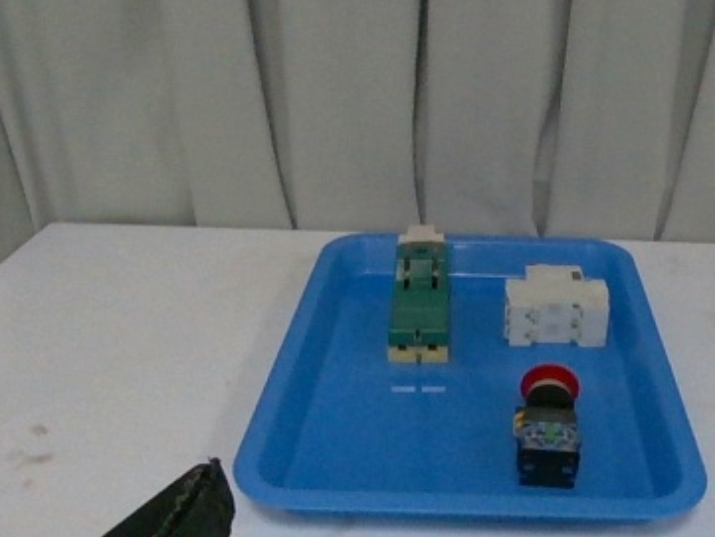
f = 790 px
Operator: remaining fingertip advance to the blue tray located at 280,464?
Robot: Looks like 28.0 centimetres.
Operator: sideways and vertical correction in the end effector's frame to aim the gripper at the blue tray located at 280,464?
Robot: Go 11.9 centimetres left and 24.6 centimetres down.
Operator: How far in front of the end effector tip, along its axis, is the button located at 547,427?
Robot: The button located at 547,427: 29.2 centimetres.
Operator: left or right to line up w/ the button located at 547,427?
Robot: Should be right.
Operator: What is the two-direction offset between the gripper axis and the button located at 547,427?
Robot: Move 3.9 centimetres right and 22.7 centimetres down.
